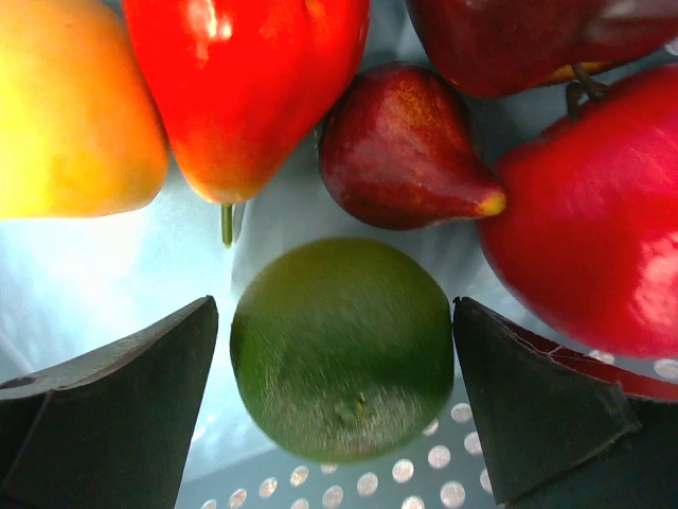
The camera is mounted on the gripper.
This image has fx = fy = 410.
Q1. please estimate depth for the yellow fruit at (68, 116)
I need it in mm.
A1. ~92 millimetres

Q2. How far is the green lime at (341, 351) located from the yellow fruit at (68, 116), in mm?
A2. ~87 millimetres

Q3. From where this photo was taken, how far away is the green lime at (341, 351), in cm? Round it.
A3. ~11 centimetres

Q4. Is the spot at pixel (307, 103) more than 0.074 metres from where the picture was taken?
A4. yes

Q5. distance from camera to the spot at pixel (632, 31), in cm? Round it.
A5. ~9 centimetres

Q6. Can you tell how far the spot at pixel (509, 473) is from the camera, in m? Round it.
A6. ~0.10 metres

